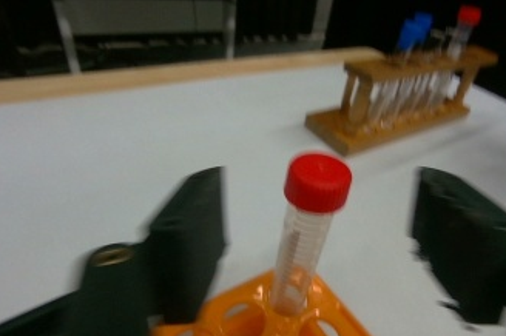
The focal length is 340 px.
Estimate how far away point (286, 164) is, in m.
0.307
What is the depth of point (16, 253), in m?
0.195
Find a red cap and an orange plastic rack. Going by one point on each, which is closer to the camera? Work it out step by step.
Red cap: at (318, 176), depth: about 10.4 cm
Orange plastic rack: at (241, 335), depth: about 13.8 cm
Depths: 10.4 < 13.8
Answer: red cap
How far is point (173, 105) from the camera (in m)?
0.355
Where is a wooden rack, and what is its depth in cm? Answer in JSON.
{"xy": [352, 131], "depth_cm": 33.0}
